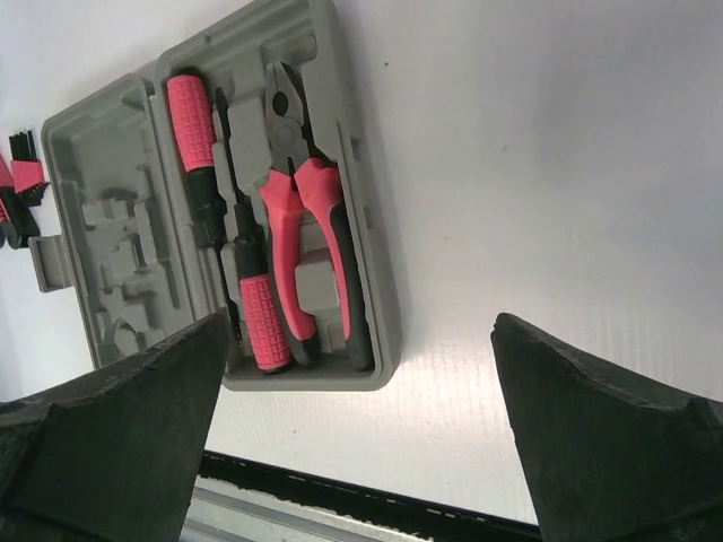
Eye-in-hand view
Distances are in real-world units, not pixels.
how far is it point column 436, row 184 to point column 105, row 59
26.3 cm
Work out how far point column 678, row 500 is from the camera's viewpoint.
6.4 cm
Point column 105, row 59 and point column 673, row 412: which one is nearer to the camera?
point column 673, row 412
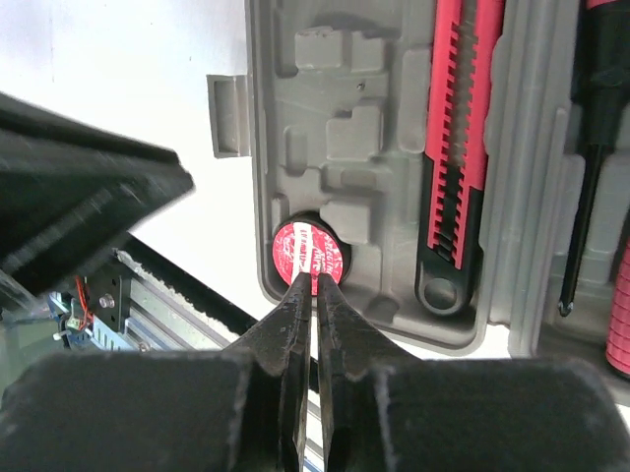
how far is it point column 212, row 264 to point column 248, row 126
11.2 cm
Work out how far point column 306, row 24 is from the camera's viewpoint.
18.5 cm
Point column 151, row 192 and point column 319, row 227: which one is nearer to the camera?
point column 151, row 192
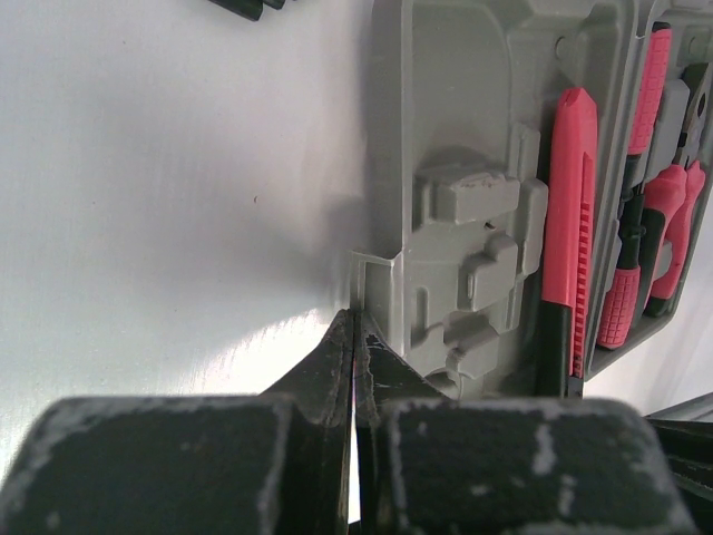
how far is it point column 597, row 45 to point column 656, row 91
4.2 cm
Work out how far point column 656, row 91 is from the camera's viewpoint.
19.6 cm
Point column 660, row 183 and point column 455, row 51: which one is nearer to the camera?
point column 455, row 51
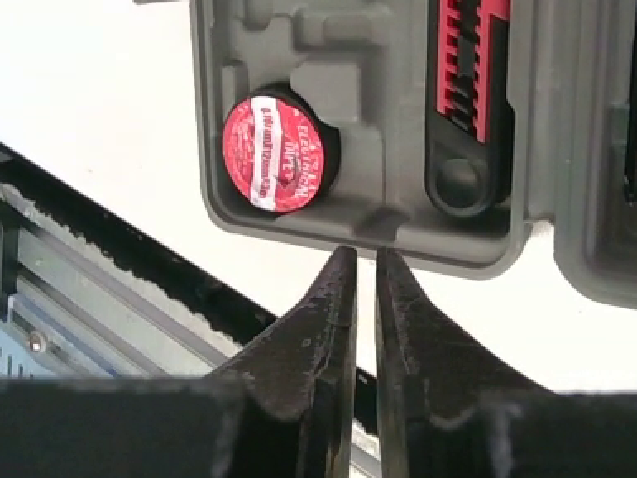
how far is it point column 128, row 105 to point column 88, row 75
2.9 cm
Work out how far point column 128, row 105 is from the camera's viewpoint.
28.9 cm
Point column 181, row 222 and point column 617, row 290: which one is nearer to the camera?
point column 617, row 290
